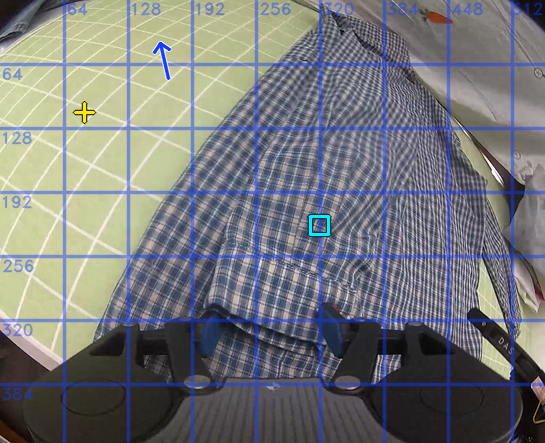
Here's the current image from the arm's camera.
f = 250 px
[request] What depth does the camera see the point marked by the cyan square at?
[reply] 16.9 cm.
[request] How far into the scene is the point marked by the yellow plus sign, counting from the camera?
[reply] 15.2 cm.
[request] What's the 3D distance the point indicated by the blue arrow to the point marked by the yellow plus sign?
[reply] 12.7 cm.
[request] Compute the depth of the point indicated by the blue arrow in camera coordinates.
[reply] 19.7 cm.
